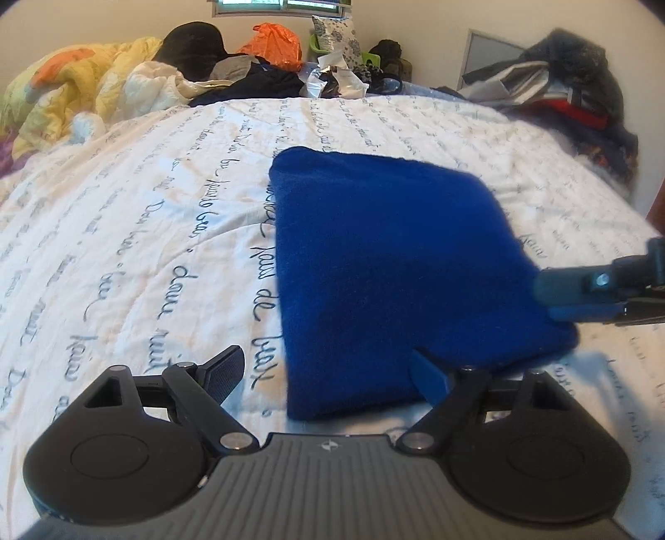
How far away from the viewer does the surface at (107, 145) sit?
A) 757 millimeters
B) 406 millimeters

B

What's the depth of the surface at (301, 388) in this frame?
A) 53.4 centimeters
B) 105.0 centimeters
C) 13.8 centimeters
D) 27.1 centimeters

C

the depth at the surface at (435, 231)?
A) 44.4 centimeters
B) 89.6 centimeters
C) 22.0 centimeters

C

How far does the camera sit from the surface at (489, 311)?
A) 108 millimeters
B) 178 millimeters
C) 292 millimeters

B

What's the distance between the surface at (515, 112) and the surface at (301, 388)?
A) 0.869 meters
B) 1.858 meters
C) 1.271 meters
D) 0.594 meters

B

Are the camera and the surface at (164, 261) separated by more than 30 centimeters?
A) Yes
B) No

B

